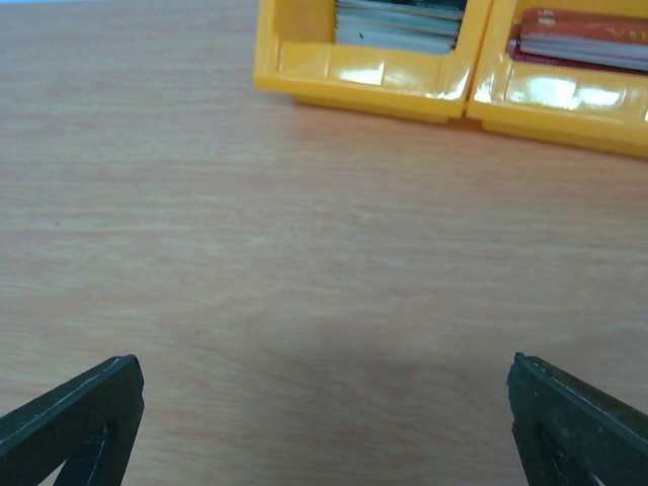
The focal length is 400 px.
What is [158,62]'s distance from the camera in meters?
0.319

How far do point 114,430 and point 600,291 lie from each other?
0.571 feet

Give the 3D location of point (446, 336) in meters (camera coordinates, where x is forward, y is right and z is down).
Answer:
(0.151, 0.047, 0.037)

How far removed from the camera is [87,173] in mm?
233

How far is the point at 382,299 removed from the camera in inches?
6.44

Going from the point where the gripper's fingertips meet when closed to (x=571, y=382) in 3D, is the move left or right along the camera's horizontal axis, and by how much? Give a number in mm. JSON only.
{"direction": "right", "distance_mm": 48}

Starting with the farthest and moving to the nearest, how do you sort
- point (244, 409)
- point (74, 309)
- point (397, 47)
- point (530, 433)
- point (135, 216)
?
1. point (397, 47)
2. point (135, 216)
3. point (74, 309)
4. point (244, 409)
5. point (530, 433)

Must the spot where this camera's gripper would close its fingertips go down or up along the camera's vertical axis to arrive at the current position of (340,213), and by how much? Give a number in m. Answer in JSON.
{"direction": "up", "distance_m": 0.047}

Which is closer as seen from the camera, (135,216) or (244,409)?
(244,409)

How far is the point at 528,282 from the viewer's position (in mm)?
163

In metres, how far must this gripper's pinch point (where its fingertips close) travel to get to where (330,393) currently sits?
0.050

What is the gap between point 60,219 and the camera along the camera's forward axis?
0.689 feet

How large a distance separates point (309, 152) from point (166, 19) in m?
0.256

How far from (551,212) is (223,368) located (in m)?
0.162

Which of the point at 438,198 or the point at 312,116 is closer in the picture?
the point at 438,198

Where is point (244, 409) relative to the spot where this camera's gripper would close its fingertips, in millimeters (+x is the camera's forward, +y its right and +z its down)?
(45, -28, 26)

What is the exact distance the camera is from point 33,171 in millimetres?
239

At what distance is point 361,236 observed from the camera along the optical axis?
18.6 centimetres

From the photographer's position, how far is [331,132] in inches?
9.39

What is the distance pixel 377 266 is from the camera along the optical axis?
17.4 cm

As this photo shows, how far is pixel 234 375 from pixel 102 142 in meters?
0.187

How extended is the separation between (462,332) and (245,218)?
0.113 metres

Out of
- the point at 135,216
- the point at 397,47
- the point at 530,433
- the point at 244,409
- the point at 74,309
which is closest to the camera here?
the point at 530,433

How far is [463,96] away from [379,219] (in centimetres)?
7.5

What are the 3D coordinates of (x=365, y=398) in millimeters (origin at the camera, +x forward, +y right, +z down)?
(139, 15, 56)

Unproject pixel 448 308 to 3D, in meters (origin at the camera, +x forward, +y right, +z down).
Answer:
(0.159, 0.051, 0.027)
